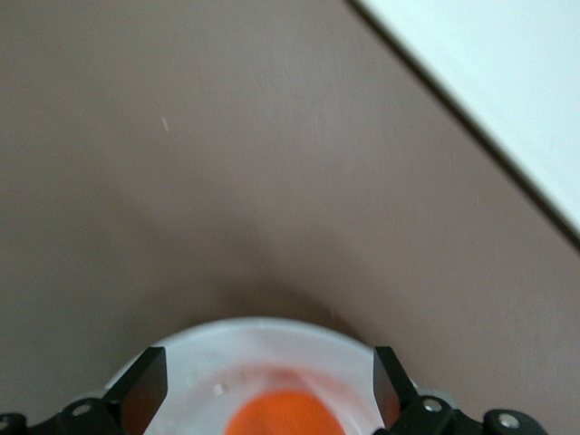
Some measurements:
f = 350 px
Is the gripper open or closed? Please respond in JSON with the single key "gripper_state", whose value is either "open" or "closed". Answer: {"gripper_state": "open"}
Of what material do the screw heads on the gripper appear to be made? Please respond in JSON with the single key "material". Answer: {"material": "metal"}
i need the depth for the plate at (262,349)
[inches] Answer: 8.2 in
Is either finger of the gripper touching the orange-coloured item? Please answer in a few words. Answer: No, neither finger is.
